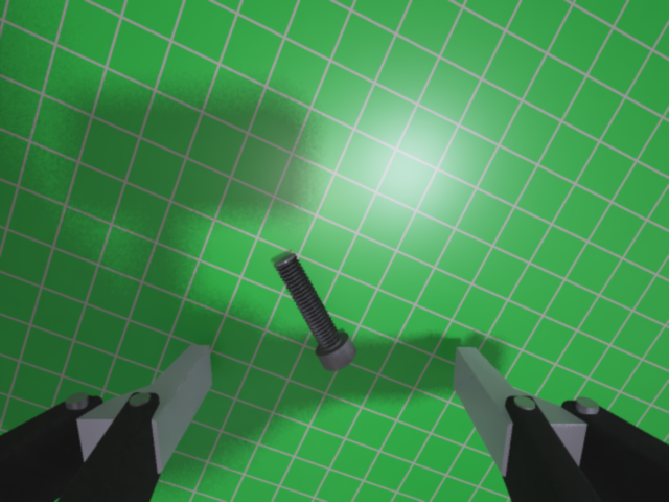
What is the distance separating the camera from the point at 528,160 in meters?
0.114

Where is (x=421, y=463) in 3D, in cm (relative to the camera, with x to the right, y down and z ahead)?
(3.3, 8.2, 13.8)

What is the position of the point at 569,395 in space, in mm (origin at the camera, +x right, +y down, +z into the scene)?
(87, 54, 134)

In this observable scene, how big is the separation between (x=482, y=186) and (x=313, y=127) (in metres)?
0.057

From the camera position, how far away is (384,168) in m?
0.113

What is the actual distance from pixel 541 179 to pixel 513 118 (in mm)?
22

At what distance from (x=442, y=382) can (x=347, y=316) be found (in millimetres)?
43

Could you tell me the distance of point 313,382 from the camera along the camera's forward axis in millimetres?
129

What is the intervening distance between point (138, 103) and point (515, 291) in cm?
13.4

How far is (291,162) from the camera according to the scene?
0.366ft

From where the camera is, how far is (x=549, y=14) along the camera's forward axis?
105mm

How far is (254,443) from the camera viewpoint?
13.4cm

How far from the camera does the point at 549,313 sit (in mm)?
126

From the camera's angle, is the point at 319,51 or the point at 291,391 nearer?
the point at 319,51

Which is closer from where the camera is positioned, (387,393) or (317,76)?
(317,76)

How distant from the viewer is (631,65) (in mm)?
109

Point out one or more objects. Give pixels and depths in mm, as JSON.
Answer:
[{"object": "bolt", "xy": [317, 317], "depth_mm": 113}]
